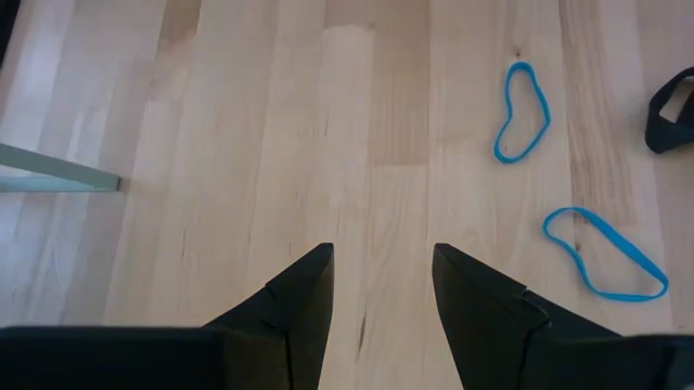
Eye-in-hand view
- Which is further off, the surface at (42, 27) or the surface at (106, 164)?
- The surface at (42, 27)
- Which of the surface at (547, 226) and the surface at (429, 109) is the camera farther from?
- The surface at (429, 109)
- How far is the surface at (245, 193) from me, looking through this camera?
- About 11.8 inches
